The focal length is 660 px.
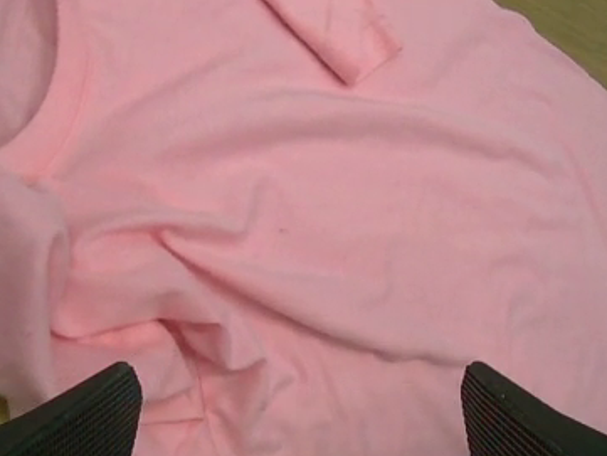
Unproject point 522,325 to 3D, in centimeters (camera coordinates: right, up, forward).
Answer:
(15.4, -6.9, 45.4)

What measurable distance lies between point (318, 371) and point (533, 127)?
0.298m

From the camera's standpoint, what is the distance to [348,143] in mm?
394

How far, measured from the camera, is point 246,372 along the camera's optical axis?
11.56 inches

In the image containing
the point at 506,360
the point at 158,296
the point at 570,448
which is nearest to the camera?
the point at 570,448

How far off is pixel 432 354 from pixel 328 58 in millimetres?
186

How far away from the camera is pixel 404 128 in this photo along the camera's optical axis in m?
0.424

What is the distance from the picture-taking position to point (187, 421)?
28.2 centimetres

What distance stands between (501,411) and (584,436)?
0.020m

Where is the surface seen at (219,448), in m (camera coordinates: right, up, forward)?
(-0.038, -0.101, 0.293)

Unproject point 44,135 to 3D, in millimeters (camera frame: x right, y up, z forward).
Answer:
(-109, 39, 287)

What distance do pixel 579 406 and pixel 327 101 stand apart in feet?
0.962

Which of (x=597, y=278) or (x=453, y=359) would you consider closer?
(x=453, y=359)

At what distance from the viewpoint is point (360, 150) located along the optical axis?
399mm

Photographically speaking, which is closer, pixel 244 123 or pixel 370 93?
pixel 244 123

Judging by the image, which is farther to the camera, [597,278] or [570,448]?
[597,278]

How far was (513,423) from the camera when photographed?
0.348ft

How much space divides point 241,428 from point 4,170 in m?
0.150

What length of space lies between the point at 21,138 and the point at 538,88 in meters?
0.415

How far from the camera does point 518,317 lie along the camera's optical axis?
45.3cm

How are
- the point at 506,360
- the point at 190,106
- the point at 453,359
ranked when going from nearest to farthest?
the point at 190,106 → the point at 453,359 → the point at 506,360

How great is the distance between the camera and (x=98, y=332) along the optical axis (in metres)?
0.253

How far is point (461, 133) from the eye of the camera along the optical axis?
0.459 metres
